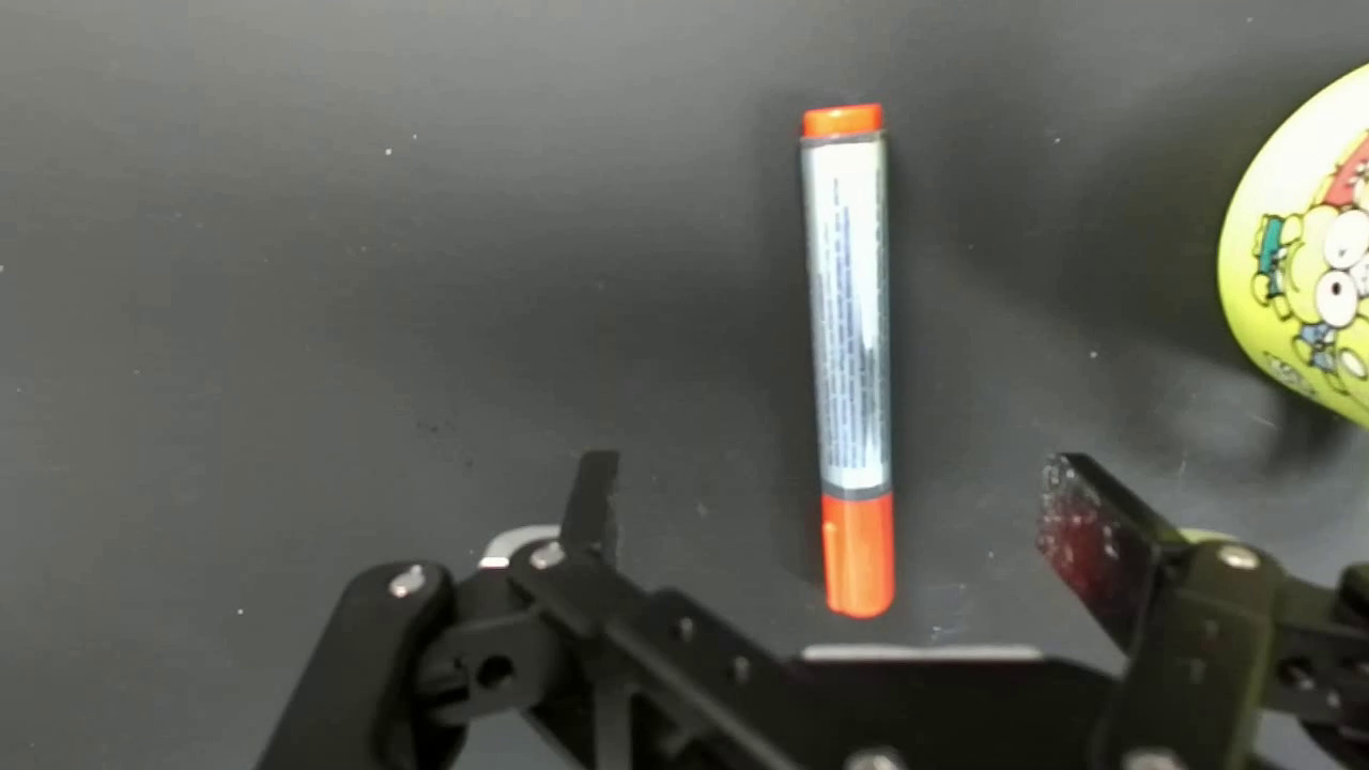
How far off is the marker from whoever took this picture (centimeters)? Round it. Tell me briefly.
Somewhere near 17 centimetres.
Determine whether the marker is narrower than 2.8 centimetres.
Yes
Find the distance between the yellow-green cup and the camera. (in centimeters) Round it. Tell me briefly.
Roughly 16 centimetres from the viewpoint.
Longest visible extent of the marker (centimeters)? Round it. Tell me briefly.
13 centimetres end to end.
